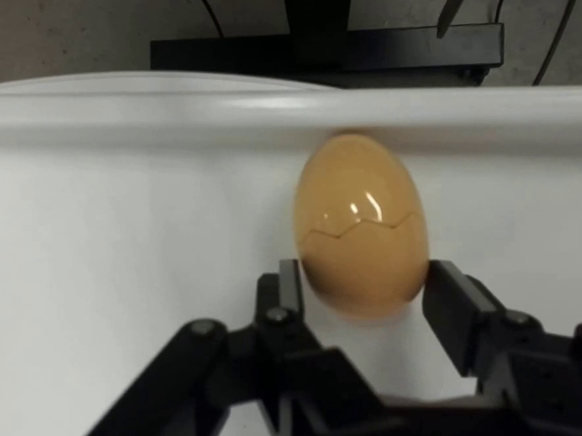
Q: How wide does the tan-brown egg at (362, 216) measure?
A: About 4.5 centimeters across.
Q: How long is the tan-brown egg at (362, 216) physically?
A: I'd guess 6.7 centimeters.
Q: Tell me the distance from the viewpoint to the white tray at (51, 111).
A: That's 19.3 centimeters.
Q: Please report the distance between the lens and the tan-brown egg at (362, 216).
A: It's about 15.6 centimeters away.
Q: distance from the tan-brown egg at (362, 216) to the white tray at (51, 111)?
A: Straight line: 13.1 centimeters.
